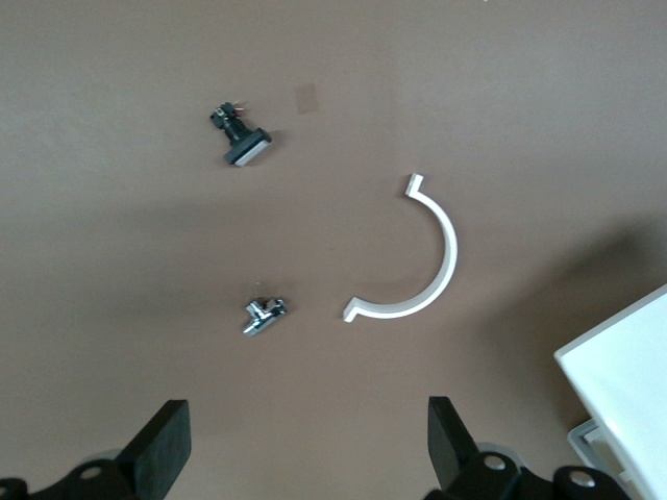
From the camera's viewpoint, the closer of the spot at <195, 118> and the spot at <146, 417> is the spot at <195, 118>.
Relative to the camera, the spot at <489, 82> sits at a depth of 44 centimeters.
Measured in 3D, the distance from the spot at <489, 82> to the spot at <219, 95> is 30 centimeters.
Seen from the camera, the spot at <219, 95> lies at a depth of 44 centimeters.
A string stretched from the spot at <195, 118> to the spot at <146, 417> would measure 40 centimeters.
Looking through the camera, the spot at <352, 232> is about 49 centimeters away.
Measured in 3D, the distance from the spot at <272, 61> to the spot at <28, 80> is 27 centimeters.
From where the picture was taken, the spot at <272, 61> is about 44 centimeters away.
